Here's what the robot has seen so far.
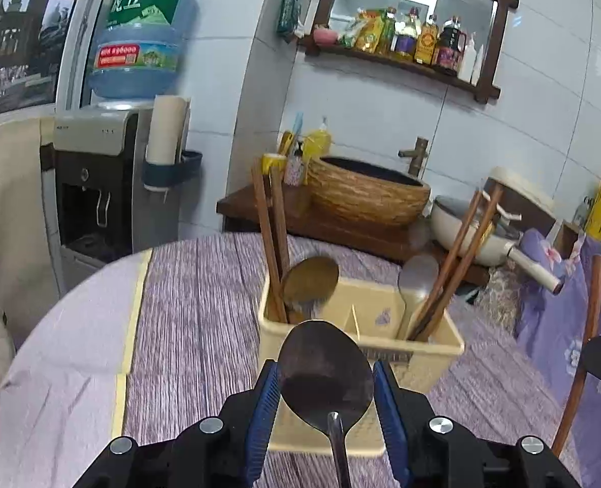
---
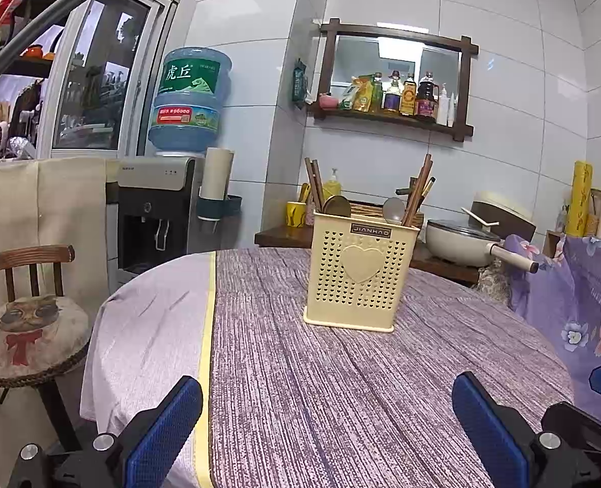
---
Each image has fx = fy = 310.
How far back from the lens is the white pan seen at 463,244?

I'd say 90.5 centimetres.

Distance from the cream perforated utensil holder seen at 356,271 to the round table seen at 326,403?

It's about 19.0 centimetres.

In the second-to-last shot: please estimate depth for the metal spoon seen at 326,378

Around 10.1 centimetres.

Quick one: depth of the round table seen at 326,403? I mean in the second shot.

25.4 centimetres from the camera.

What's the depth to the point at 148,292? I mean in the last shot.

44.0 centimetres from the camera.

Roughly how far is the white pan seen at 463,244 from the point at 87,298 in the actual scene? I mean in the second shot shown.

My estimate is 127.8 centimetres.

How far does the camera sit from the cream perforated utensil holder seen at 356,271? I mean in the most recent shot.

Somewhere near 40.2 centimetres.

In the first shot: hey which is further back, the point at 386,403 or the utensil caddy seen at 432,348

I think the utensil caddy seen at 432,348.

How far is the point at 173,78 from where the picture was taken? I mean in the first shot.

Depth: 74.5 centimetres.

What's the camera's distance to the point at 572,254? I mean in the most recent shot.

About 92.1 centimetres.

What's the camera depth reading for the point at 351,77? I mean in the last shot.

Roughly 135.4 centimetres from the viewpoint.

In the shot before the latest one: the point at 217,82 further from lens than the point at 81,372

Yep

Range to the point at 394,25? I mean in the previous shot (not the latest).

Maybe 88.4 centimetres.

